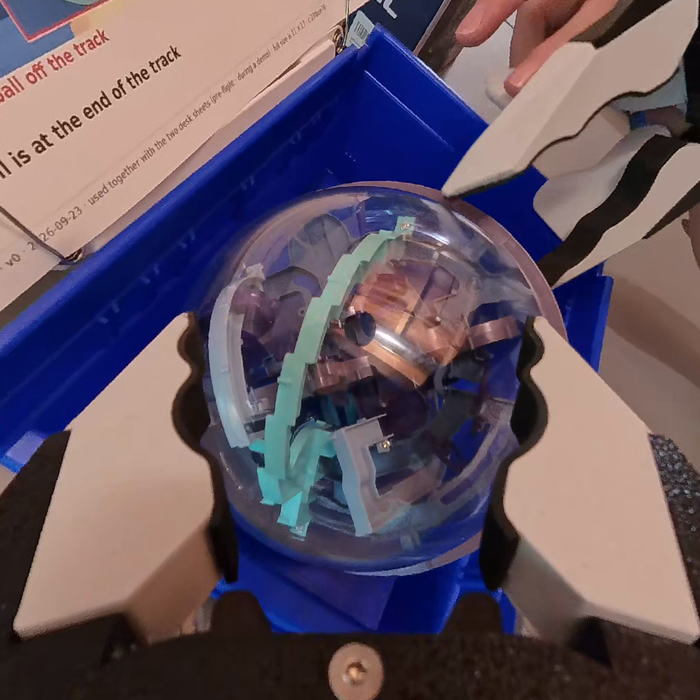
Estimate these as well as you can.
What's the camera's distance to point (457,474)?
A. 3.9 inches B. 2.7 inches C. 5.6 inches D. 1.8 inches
C

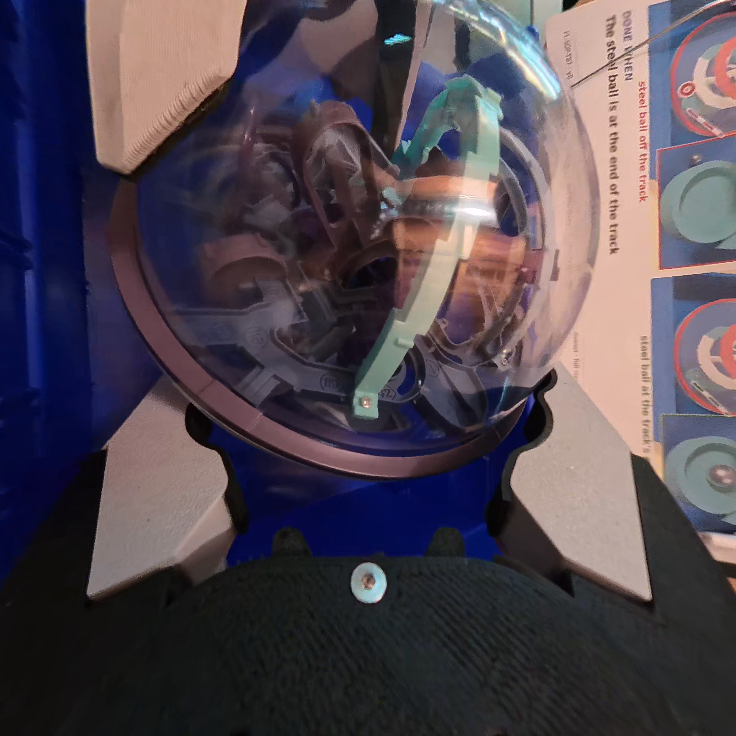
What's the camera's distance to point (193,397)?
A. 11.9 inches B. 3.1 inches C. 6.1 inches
B

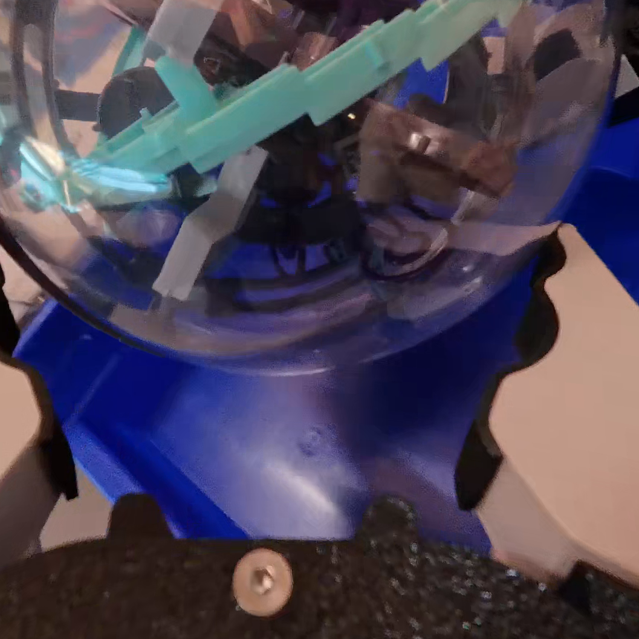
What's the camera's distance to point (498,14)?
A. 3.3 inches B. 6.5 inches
A

